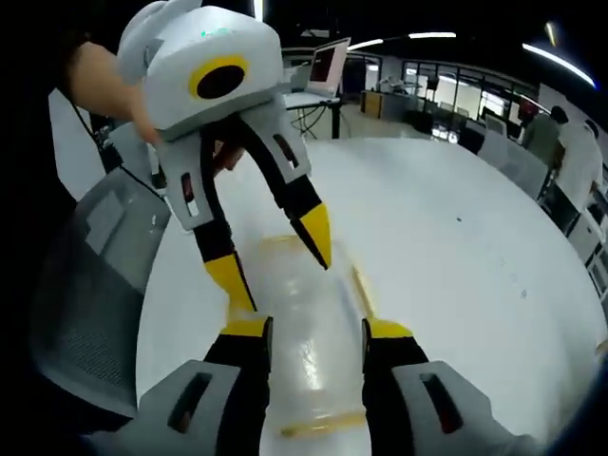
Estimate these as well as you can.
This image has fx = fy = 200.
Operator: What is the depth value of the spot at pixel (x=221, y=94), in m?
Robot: Around 0.071 meters
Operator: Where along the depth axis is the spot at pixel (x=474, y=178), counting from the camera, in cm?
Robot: Around 49.6 centimeters
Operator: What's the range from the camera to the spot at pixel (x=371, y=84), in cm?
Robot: Around 434.9 centimeters
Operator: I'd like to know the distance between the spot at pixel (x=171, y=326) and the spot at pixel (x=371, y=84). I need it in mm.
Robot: Around 6230 millimeters
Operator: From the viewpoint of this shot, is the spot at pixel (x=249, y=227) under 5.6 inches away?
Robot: No
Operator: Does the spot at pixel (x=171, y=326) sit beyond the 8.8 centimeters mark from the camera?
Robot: Yes
